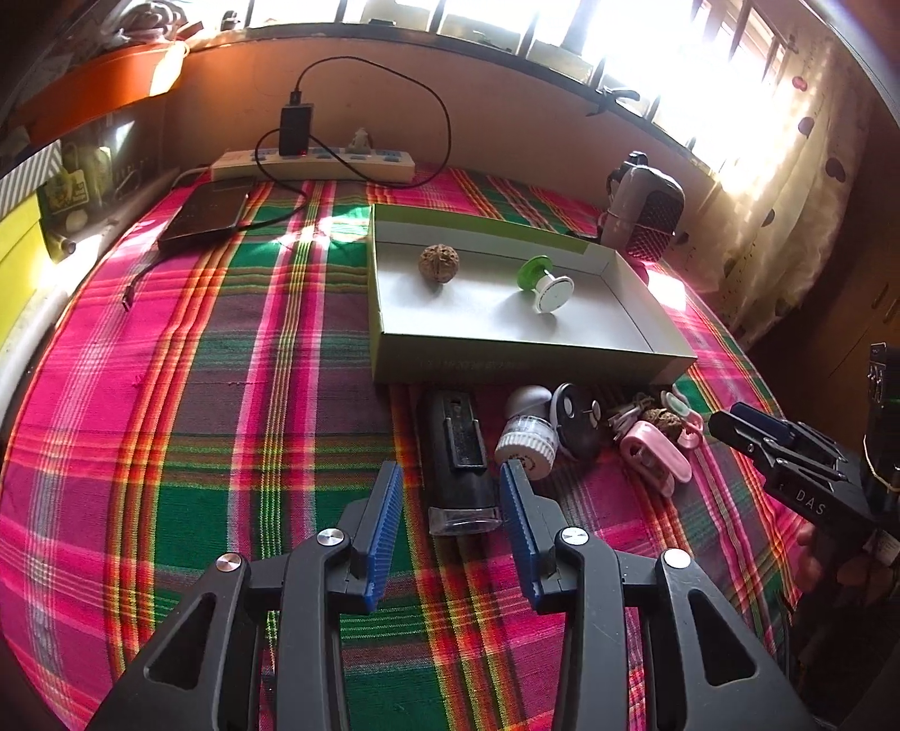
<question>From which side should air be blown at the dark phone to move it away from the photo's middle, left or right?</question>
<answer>right</answer>
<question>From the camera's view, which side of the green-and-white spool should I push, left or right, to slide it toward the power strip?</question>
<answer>right</answer>
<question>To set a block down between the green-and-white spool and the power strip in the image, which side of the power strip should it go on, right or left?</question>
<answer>right</answer>
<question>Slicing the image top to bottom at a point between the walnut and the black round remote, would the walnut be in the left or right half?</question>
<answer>left</answer>
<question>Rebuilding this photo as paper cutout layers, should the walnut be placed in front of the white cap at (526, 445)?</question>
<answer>no</answer>
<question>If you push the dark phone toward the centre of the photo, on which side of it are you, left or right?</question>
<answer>left</answer>
